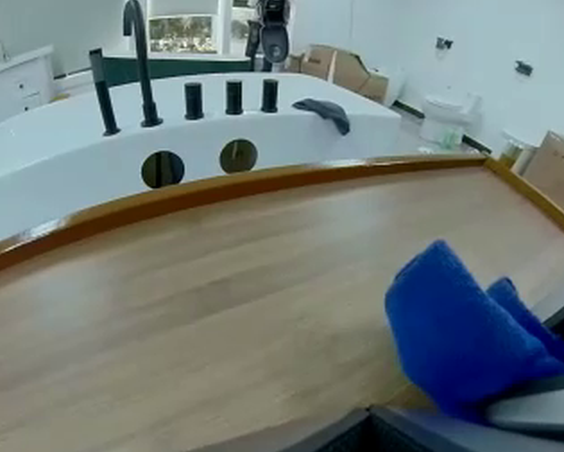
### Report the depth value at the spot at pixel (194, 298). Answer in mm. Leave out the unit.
148

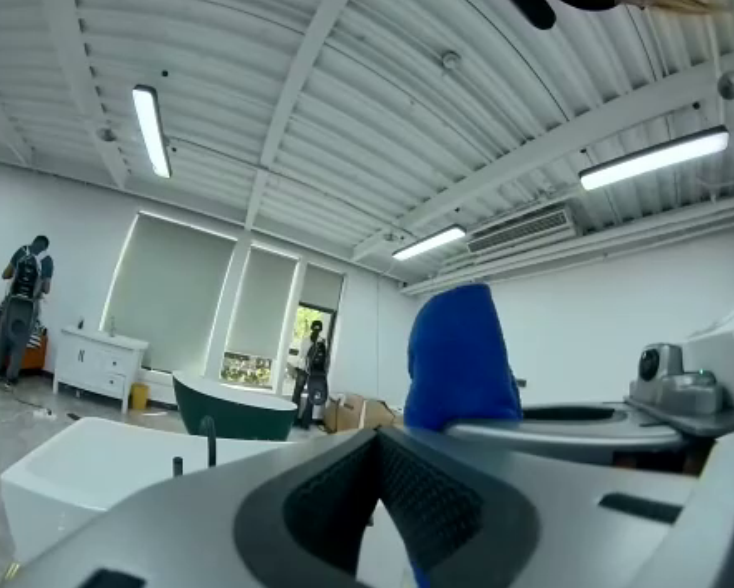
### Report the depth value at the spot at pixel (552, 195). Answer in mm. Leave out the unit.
2091

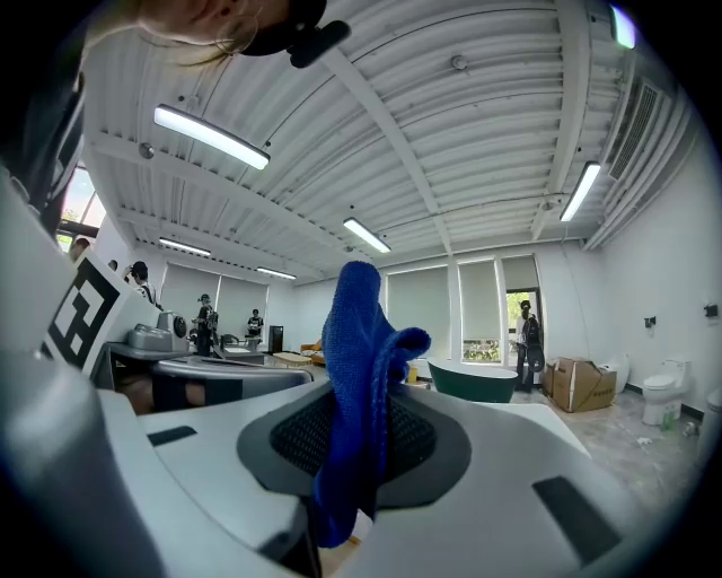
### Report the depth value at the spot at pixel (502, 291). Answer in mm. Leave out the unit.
2839

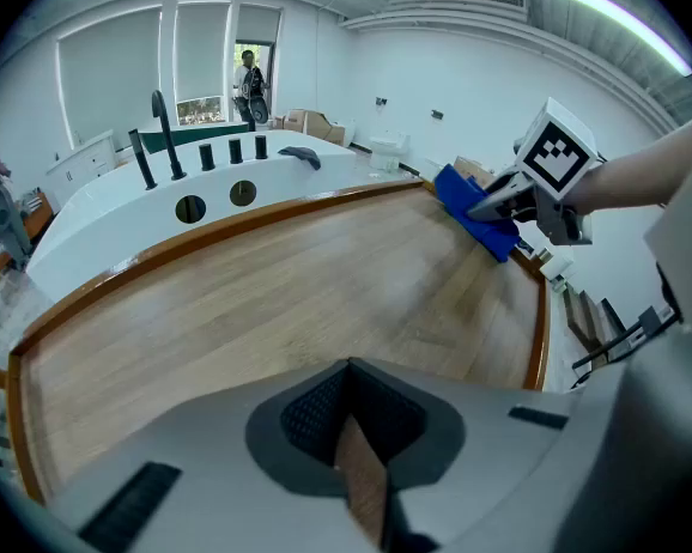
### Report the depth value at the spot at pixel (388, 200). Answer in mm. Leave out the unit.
247

